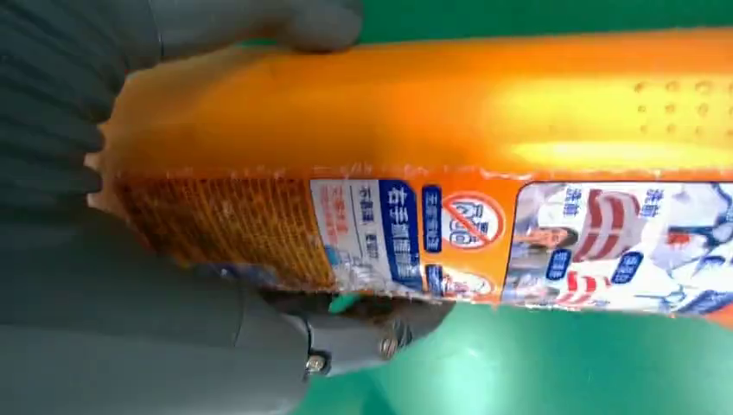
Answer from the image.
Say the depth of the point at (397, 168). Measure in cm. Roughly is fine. 9
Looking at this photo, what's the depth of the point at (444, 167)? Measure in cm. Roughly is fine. 9
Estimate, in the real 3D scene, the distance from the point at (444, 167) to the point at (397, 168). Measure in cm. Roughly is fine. 1
